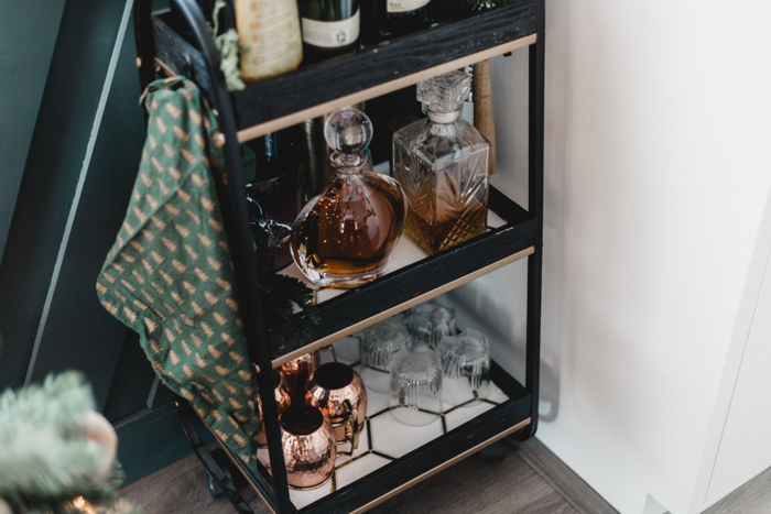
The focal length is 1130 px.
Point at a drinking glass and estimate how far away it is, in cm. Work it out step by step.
Position in the image: (415, 387)
Endpoints: (415, 351), (415, 425)
Size in the image = 425 − 351 = 74 px
Real size ≈ 10.3 cm
Depth = focal length × real size ÷ size in the image = 1130 × 10.3 ÷ 74 = 157.3 cm
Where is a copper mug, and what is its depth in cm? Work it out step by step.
Position in the image: (339, 401)
Endpoints: (326, 363), (357, 447)
Size in the image = √((357 − 326)² + (447 − 363)²) = 90 px
Real size ≈ 12.1 cm
Depth = focal length × real size ÷ size in the image = 1130 × 12.1 ÷ 90 = 151.9 cm
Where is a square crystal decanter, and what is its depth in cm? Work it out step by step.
Position in the image: (442, 166)
Endpoints: (442, 76), (444, 248)
Size in the image = √((444 − 442)² + (248 − 76)²) = 172 px
Real size ≈ 21.5 cm
Depth = focal length × real size ÷ size in the image = 1130 × 21.5 ÷ 172 = 141.2 cm
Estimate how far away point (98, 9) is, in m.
1.372
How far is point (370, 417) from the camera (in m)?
1.587
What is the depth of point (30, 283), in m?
1.470
